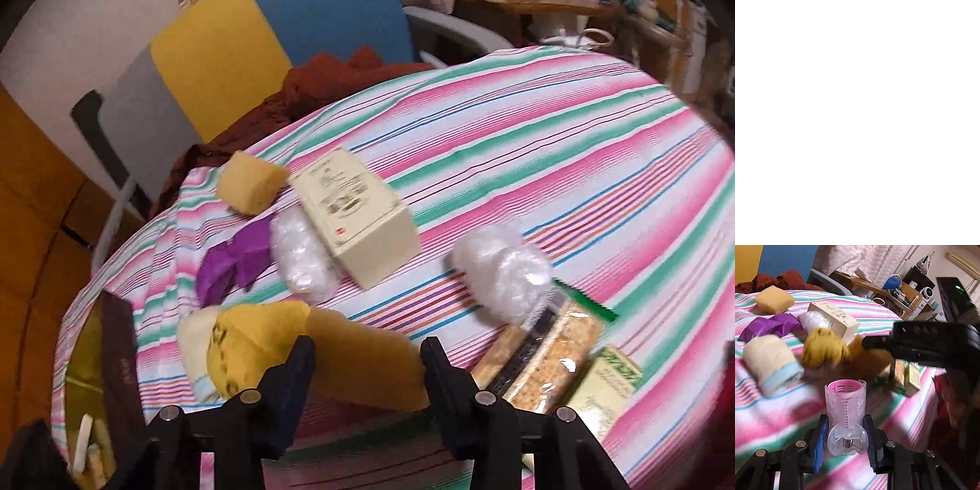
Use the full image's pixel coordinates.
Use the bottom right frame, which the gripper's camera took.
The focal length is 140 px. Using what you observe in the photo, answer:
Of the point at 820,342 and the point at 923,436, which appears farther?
the point at 923,436

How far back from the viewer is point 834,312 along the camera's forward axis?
242mm

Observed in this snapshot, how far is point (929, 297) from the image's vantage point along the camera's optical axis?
77.35 inches

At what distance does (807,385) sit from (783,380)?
44 millimetres

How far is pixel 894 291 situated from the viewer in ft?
5.045

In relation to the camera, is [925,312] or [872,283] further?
[925,312]

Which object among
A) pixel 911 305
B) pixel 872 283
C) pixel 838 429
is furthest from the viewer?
pixel 911 305

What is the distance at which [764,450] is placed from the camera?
57mm

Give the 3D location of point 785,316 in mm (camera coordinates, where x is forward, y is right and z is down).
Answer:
(202, -123, -93)

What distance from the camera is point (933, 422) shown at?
0.781 ft

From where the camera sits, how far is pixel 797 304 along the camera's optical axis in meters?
0.295

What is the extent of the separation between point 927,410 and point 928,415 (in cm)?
1.3

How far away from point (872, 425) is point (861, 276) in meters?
1.346

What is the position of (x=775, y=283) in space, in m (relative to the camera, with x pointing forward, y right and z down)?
(0.336, -0.269, -0.301)

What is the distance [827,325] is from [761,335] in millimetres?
111

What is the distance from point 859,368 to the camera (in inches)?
8.57

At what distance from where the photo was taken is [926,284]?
6.158 ft
